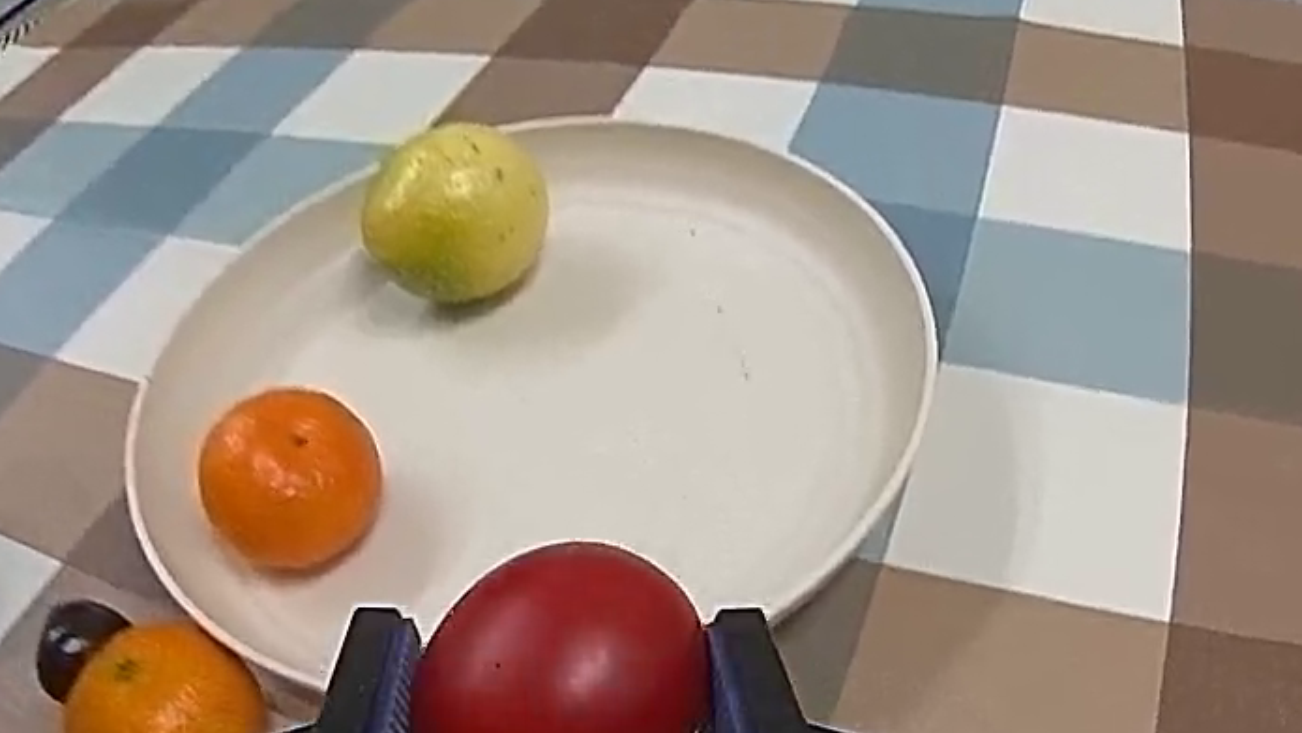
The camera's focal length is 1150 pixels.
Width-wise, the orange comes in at 41 mm.
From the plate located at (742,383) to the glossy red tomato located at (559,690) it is 182 mm.
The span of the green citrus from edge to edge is 49 mm.
